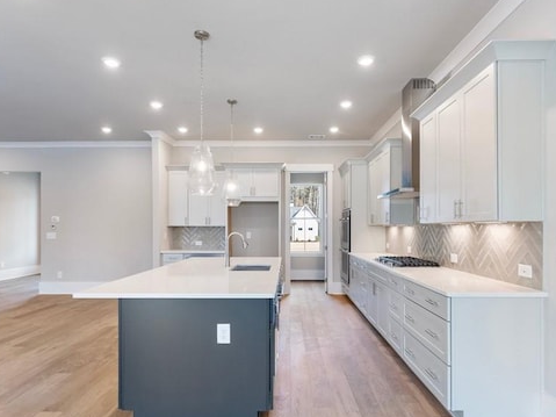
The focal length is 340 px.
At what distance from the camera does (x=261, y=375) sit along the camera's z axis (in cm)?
221

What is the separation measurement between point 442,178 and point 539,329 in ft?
4.40

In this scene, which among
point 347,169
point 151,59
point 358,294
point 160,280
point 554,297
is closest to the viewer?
point 554,297

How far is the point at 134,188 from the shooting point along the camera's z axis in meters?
6.84

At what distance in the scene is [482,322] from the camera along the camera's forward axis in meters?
2.16

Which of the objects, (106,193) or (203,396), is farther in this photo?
(106,193)

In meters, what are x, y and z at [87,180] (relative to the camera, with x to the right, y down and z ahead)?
(-3.75, -0.53, 6.89)

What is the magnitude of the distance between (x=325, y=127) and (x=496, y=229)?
11.8 feet

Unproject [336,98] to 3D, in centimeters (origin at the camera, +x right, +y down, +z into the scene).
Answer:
(75, -141, 451)

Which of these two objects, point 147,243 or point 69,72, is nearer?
point 69,72

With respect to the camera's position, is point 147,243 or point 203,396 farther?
point 147,243

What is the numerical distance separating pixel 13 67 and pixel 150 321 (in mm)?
3279

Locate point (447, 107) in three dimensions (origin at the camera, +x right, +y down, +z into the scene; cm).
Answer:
(141, -83, 288)

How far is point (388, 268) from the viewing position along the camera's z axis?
3442 millimetres

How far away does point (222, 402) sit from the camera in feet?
7.25

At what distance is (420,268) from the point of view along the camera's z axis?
10.9ft

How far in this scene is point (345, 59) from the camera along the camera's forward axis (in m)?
3.47

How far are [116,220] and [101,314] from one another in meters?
2.25

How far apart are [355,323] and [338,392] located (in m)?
1.97

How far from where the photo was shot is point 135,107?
4.91 metres

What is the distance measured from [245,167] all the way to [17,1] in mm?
4014

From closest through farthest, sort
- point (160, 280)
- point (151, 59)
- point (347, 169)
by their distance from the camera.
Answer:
point (160, 280) < point (151, 59) < point (347, 169)

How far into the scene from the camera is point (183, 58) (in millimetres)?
3483
